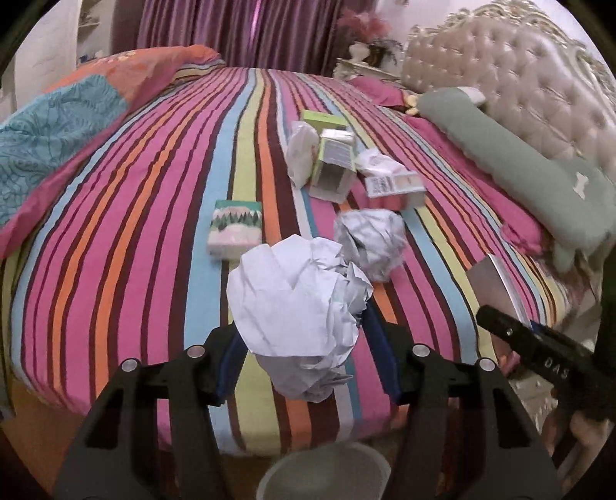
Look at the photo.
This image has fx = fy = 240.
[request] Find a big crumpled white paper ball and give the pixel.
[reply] (297, 308)
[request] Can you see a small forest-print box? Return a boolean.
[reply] True
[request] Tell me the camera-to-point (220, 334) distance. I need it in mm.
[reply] 84
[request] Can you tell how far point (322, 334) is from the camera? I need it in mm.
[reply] 75
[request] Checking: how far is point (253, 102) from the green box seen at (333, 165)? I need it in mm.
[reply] 447
